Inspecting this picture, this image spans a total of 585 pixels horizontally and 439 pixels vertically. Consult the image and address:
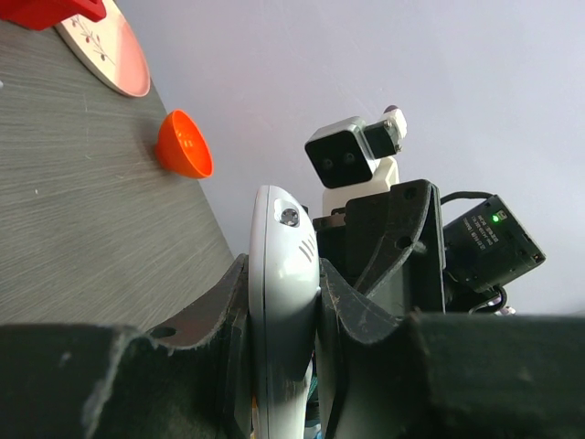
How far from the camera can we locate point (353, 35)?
63.7 cm

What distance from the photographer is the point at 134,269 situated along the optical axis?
39.7 cm

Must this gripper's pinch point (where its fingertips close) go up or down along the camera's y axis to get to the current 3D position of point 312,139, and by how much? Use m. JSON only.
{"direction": "up", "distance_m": 0.076}

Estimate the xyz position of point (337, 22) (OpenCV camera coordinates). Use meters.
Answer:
(0.079, -0.354, 0.634)

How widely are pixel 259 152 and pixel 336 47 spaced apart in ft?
0.775

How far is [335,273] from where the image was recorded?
0.400 feet

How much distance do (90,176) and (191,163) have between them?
0.159 meters

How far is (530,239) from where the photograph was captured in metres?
0.235

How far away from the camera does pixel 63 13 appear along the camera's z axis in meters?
0.361

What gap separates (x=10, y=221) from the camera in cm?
27.5

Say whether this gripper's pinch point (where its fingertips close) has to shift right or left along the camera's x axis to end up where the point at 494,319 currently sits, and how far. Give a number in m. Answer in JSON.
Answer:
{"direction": "right", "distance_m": 0.023}

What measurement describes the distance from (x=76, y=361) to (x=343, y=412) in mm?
52

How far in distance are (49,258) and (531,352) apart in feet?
1.138

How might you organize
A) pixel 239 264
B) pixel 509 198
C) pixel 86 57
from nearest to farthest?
1. pixel 239 264
2. pixel 86 57
3. pixel 509 198

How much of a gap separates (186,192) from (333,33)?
1.258ft

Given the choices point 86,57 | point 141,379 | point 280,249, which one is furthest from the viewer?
point 86,57

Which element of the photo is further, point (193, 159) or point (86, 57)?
point (193, 159)

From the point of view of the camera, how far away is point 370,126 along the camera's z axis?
0.790ft

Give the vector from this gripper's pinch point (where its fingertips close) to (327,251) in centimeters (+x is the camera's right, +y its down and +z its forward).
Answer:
(2.7, 0.2, 9.6)

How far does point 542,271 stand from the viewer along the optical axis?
71.4 centimetres

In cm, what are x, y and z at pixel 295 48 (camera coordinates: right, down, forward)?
(0.4, -31.4, 64.7)

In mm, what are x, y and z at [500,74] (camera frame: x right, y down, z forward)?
(371, -263, 636)

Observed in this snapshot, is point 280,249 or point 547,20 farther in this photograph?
point 547,20

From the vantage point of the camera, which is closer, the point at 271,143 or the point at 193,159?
the point at 193,159

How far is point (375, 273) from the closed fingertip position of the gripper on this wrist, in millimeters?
49

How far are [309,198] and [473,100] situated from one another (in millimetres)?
351

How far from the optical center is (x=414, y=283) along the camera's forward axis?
0.193 metres
